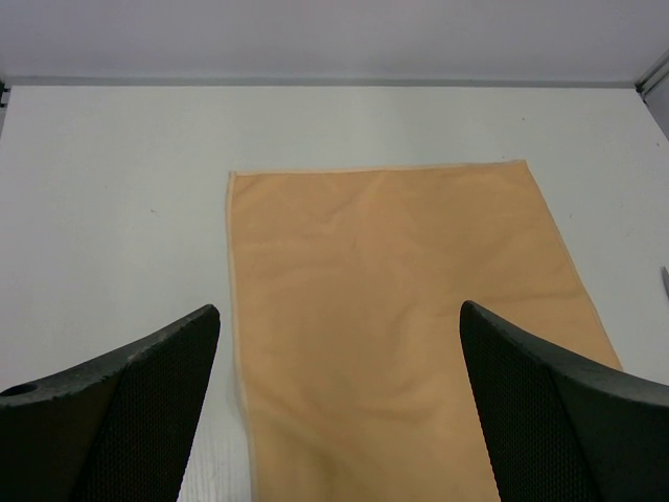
How far back from the lens is the surface at x=20, y=484? Give it in centimetres.
About 6.2cm.

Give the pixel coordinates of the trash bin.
I don't see any trash bin in this image.

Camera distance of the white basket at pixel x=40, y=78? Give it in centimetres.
This image doesn't seem to have a white basket in it.

Where in the image can you see the cloth?
x=409, y=315

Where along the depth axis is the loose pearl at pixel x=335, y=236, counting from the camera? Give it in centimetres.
I can't see the loose pearl here.

